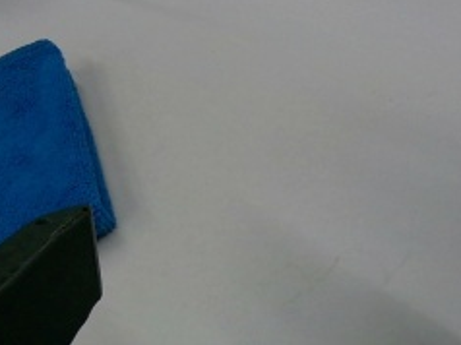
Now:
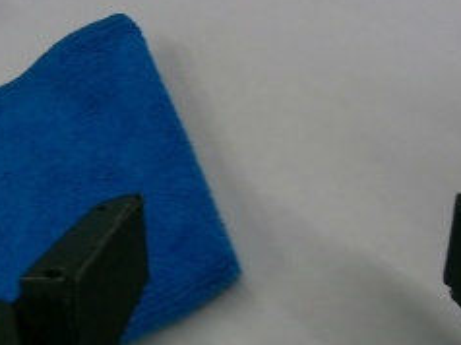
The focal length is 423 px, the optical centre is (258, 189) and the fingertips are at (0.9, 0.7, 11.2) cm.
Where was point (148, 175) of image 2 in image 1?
[51, 156]
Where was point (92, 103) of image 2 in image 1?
[17, 109]
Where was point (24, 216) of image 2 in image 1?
out of view
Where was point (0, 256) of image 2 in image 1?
out of view
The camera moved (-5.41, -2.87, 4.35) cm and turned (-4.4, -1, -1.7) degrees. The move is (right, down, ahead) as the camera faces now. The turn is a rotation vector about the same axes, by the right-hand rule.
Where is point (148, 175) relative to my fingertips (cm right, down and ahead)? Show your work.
Match in image 1: (51, 156)
Lens distortion: small
Corrected for the turn = (51, 156) rotated by (4.4, 1, 1.7) degrees = (60, 117)
Shift in x = 60 - 148 = -88 px
Pixels from centre = 60 - 258 = -198 px
Depth = (focal length * move right - pixels from centre * move ahead) / shift = (423 * (-5.41) - (-198) * 4.35) / (-88) = (-2288.43 - (-861.3)) / (-88) = -1427.13 / (-88) = 16.2 cm
Right of the camera = (x - centre x) * depth / focal length = (148 - 258) * 16.2 / 423 = -4.2 cm
Down from the camera = (y - centre y) * depth / focal length = (175 - 189) * 16.2 / 423 = -0.5 cm
Offset = (right, down, depth) - fingertips = (-4.2, -0.5, 16.2) - (0.9, 0.7, 11.2) = (-5.1, -1.2, 5.0) cm
If I closed now, would that point be between the fingertips? no
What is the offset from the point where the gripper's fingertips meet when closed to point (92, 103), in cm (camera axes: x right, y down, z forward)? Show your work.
Match in image 1: (17, 109)
Lens distortion: small
Corrected for the turn = (17, 109) rotated by (4.4, 1, 1.7) degrees = (25, 69)
Shift in x = 25 - 92 = -67 px
Pixels from centre = 25 - 258 = -233 px
Depth = (focal length * move right - pixels from centre * move ahead) / shift = (423 * (-5.41) - (-233) * 4.35) / (-67) = (-2288.43 - (-1013.55)) / (-67) = -1274.88 / (-67) = 19.0 cm
Right of the camera = (x - centre x) * depth / focal length = (92 - 258) * 19.0 / 423 = -7.5 cm
Down from the camera = (y - centre y) * depth / focal length = (103 - 189) * 19.0 / 423 = -3.9 cm
Offset = (right, down, depth) - fingertips = (-7.5, -3.9, 19.0) - (0.9, 0.7, 11.2) = (-8.4, -4.6, 7.8) cm
If I closed now, would that point be between the fingertips? no
